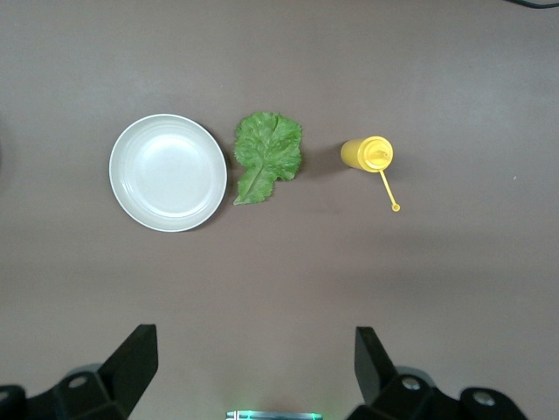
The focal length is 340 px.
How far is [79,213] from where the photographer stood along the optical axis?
608mm

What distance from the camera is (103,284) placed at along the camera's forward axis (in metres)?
0.633

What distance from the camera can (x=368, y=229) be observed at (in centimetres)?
61.0

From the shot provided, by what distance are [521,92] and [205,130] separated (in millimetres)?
533

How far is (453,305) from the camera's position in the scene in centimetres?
63.5

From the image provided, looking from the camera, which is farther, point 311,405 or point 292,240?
point 311,405

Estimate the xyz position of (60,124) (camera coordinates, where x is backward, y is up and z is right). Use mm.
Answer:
(-579, 150, -382)

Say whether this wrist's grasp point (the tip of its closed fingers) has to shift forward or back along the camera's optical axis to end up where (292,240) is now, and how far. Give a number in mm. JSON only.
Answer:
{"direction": "forward", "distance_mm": 452}

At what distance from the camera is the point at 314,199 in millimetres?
602

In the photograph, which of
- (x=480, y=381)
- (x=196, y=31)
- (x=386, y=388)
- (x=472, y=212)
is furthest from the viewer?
(x=480, y=381)

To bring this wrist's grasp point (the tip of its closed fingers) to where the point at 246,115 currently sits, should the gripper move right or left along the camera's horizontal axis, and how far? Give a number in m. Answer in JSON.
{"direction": "left", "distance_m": 0.049}

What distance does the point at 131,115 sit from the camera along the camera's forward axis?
576 mm

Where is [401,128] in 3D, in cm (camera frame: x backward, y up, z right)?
(-57.6, 14.2, 20.5)

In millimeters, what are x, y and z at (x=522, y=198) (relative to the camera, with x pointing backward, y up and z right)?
(-596, 23, 430)

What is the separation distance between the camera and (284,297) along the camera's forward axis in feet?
2.085

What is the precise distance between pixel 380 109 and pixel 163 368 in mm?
635

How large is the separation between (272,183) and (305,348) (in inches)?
12.92

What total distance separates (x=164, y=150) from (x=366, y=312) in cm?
47.2

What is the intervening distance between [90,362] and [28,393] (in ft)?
0.480

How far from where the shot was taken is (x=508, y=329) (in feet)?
2.111

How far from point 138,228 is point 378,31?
21.06 inches

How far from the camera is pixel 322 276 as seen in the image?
0.627 metres

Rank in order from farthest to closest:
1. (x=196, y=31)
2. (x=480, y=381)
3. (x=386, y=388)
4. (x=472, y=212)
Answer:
(x=480, y=381) → (x=472, y=212) → (x=196, y=31) → (x=386, y=388)

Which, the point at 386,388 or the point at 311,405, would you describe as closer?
the point at 386,388

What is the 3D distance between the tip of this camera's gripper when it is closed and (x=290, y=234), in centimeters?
45.1

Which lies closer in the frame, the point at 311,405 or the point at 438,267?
the point at 438,267

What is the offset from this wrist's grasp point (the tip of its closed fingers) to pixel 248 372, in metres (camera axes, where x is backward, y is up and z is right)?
(-0.501, -0.258, -0.055)
